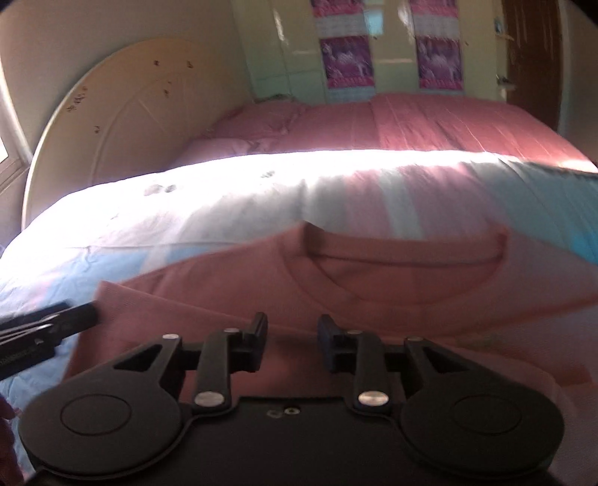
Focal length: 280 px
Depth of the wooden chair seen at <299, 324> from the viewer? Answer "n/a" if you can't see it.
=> n/a
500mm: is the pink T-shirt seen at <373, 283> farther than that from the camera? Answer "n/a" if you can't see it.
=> no
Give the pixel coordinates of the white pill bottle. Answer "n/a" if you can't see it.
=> n/a
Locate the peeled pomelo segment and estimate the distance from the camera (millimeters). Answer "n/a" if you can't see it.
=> n/a
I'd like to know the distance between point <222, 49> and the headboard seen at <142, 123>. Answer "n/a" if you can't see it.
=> 1141mm
